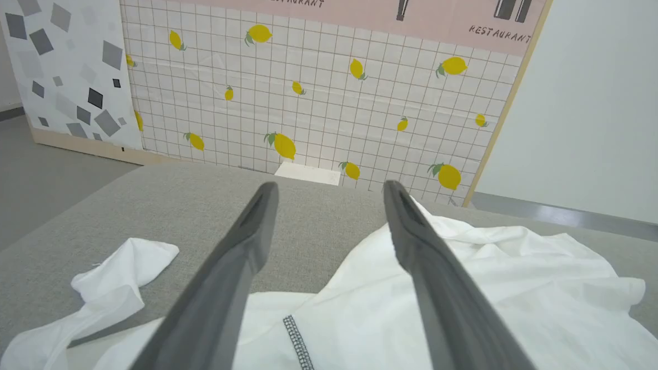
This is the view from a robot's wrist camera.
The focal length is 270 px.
depth from camera for point column 561, row 44 876 mm or so.
What's the camera's distance to point column 549, row 184? Somewhere near 1119 mm.
How far into the scene is point column 86, row 300, counting from the camera? Somewhere near 229 mm.
Any idea how far point column 238, row 322 is from point column 561, row 44? About 1245 mm.
I need the actual distance from point column 549, row 197 to point column 472, row 39, not the on-screen one. Straight line: 799 mm.
camera to point column 472, row 39 distance pls Estimated at 758 mm.
I need the depth offset of point column 93, row 168 relative to point column 238, row 322, please. It's 977 mm deeper.
Judging from the image, how far is point column 93, row 168 from point column 549, row 184? Around 1868 mm, point to point.
